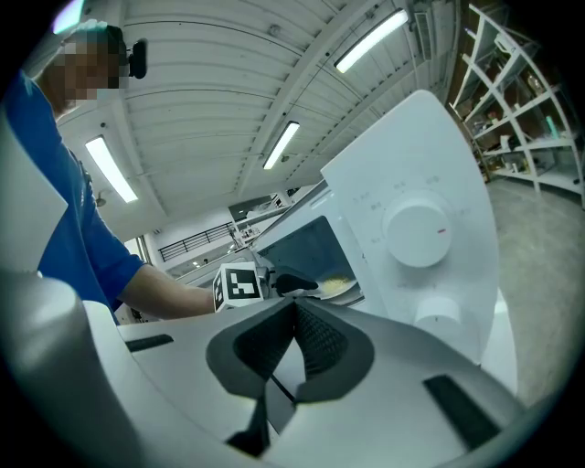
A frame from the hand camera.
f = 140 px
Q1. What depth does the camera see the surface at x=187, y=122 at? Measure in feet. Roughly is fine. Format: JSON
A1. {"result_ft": 4}

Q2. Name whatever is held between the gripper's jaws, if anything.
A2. Nothing that can be seen

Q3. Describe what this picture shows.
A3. A fisheye view over a gripper shows a white appliance with dials, a person in a blue shirt with a blurred face, a black-and-white marker cube, and shelves in a room with ceiling lights.

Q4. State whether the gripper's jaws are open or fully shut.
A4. The gripper's jaws are slightly open.

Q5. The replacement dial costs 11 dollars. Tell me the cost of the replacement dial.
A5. The replacement dial costs 11 dollars.

